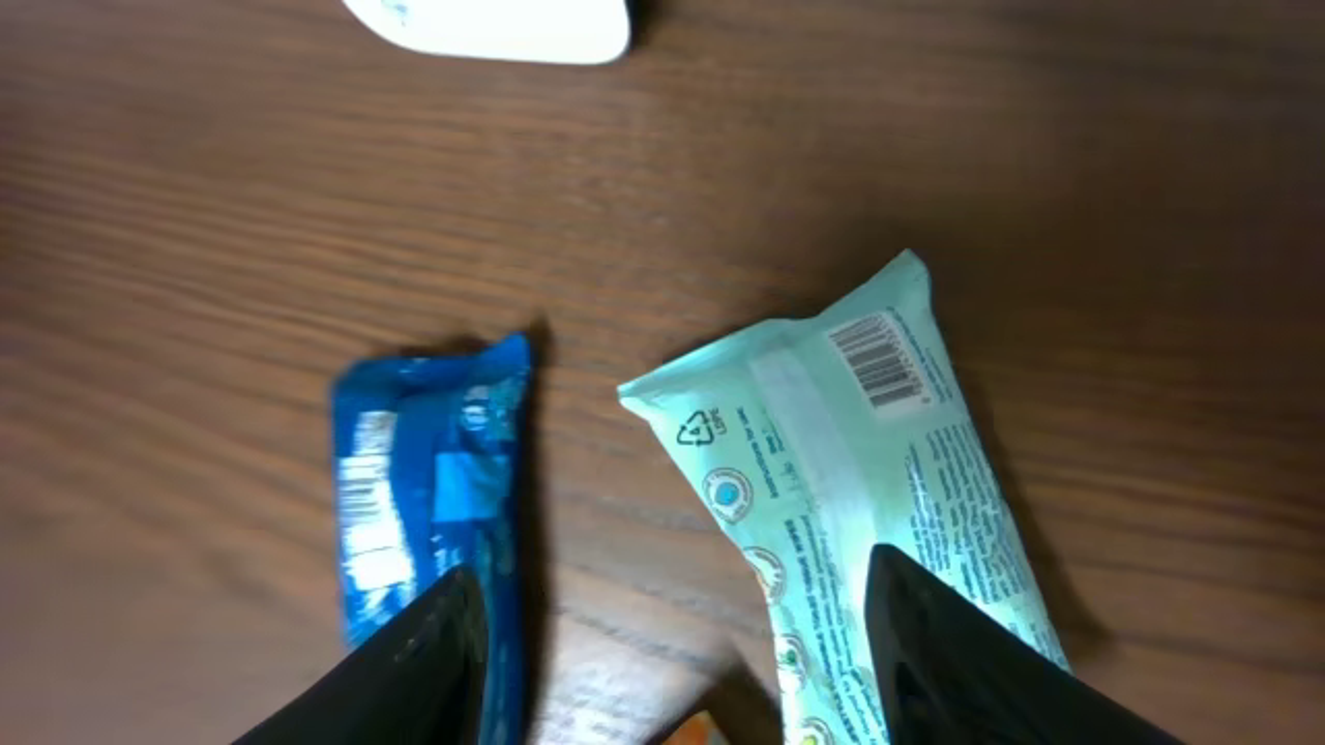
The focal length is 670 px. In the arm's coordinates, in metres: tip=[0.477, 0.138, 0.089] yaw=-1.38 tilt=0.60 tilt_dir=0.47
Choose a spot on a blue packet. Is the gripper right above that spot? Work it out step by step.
Blue packet: pixel (425, 410)
Going straight down, the gripper lands at: (719, 543)
Error right in the picture ~ -0.078 m
Error up in the picture ~ 0.034 m
Picture right, in the arm's axes = (cos(yaw), sin(yaw)) = (cos(-1.38), sin(-1.38)) = (0.190, -0.982)
Picture up, in the arm's axes = (-sin(yaw), cos(yaw)) = (0.982, 0.190)
Move = error right * picture right + error up * picture up = -0.078 * (0.190, -0.982) + 0.034 * (0.982, 0.190) = (0.019, 0.083) m
Goal = tip + move = (0.477, 0.138) + (0.019, 0.083) = (0.496, 0.221) m
Length of the move = sqrt(0.019**2 + 0.083**2) = 0.085 m
Lined up (within 0.02 m)? 0.085 >= 0.02, so no
